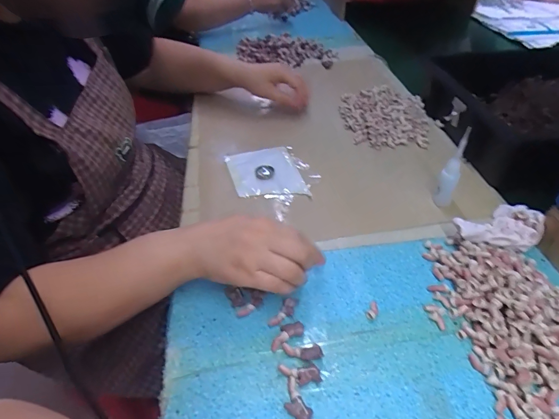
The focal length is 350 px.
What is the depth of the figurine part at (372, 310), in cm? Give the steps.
Endpoints: (376, 303), (367, 319)
True size: about 1.9 cm
Apparent size = sqrt((376 - 367)^2 + (319 - 303)^2) = 18 px
Depth = focal length * true size / apparent size = 350 * 1.9 / 18 = 36.9 cm
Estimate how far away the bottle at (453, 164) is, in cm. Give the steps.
Endpoints: (467, 127), (440, 207)
True size: about 10.9 cm
Apparent size = sqrt((467 - 440)^2 + (207 - 127)^2) = 84 px
Depth = focal length * true size / apparent size = 350 * 10.9 / 84 = 45.4 cm
